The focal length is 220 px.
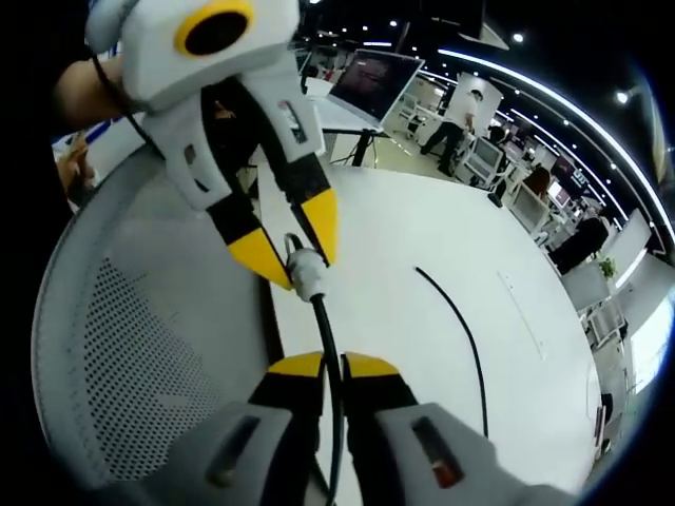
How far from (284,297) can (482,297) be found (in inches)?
16.41

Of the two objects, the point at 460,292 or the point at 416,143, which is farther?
the point at 416,143

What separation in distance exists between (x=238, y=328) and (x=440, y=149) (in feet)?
14.532

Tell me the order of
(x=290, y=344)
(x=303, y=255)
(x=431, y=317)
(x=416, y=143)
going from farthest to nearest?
(x=416, y=143) → (x=431, y=317) → (x=290, y=344) → (x=303, y=255)

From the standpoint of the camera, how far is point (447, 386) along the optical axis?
267 mm

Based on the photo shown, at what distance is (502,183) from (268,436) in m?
3.610

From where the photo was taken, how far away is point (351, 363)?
0.095 metres

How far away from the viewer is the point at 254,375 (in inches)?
8.95

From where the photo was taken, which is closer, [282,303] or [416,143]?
[282,303]

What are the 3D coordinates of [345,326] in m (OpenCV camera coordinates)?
(0.012, 0.101, 0.303)

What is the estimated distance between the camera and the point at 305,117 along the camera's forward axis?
93mm

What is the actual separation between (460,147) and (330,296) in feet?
12.832

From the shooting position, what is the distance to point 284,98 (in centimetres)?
8.3

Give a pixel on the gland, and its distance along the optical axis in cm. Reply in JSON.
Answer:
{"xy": [305, 268], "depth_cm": 11.9}

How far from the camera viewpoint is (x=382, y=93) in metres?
0.477

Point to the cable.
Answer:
(327,327)

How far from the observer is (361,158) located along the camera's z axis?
29.86 inches

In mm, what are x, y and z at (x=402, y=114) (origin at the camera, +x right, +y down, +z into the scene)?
(1438, -3104, 4029)

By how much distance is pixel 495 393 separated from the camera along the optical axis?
0.264 m
